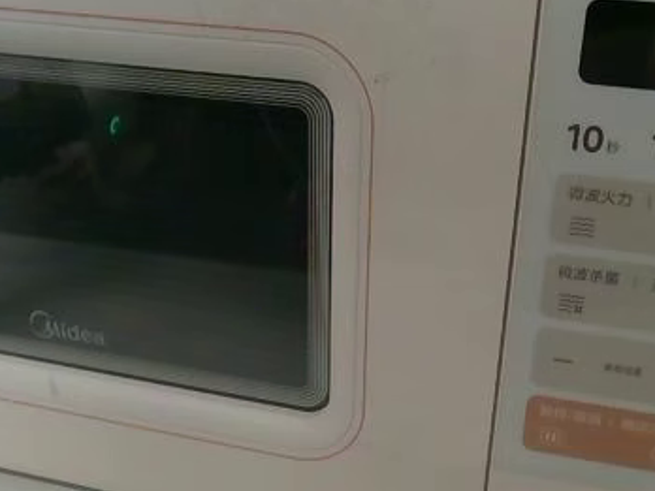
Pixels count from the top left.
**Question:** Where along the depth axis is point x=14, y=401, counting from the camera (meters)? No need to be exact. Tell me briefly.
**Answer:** About 0.34 m from the camera.

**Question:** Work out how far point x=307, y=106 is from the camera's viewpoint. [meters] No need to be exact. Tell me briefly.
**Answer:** 0.25 m from the camera.

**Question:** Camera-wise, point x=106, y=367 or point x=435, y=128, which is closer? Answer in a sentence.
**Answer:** Point x=435, y=128 is closer to the camera.

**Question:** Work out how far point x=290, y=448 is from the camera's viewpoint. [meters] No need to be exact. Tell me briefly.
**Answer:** Around 0.29 m.

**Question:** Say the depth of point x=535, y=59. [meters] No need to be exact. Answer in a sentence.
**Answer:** That's 0.22 m.

